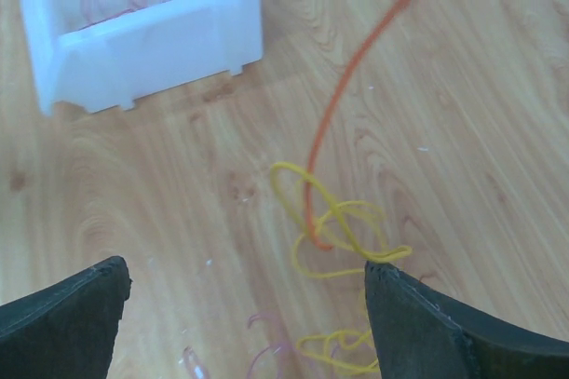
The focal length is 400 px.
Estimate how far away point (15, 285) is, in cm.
27.3
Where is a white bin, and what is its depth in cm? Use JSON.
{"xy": [113, 55], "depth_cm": 25.8}
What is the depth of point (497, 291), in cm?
25.3
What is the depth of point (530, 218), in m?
0.269
